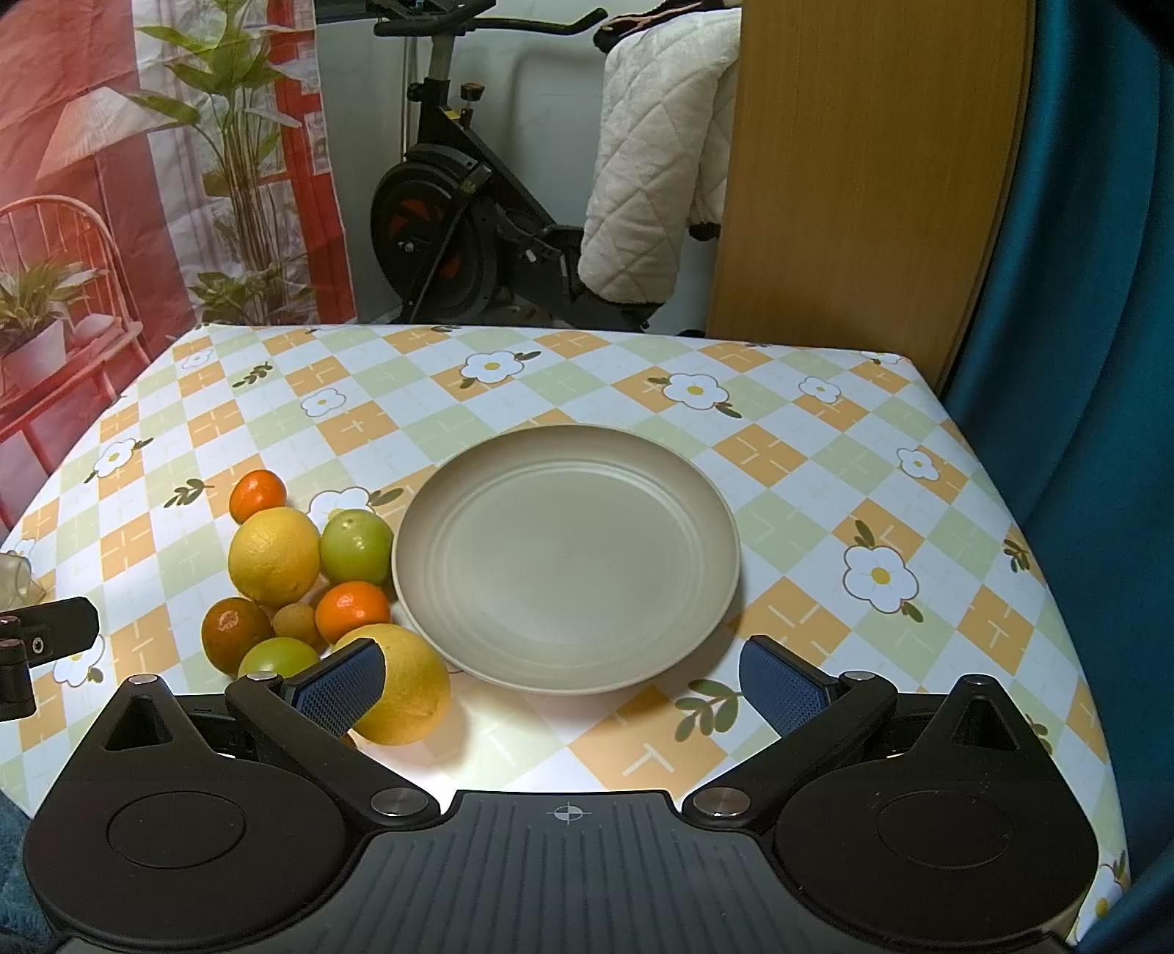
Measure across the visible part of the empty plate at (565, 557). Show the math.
Actual size ≈ 19.2 cm
Opposite edges: (393, 559), (741, 559)
Size in the image = 741 - 393 = 348 px
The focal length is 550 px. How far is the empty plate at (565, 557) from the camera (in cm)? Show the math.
Distance from the camera = focal length · actual size / size in the image = 550 · 19.2 / 348 = 30.3 cm
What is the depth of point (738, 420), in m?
0.42
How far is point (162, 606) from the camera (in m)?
0.29
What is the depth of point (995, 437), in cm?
46.0
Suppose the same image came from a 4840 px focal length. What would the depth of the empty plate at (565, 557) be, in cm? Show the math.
Distance from the camera = focal length · actual size / size in the image = 4840 · 19.2 / 348 = 267.0 cm
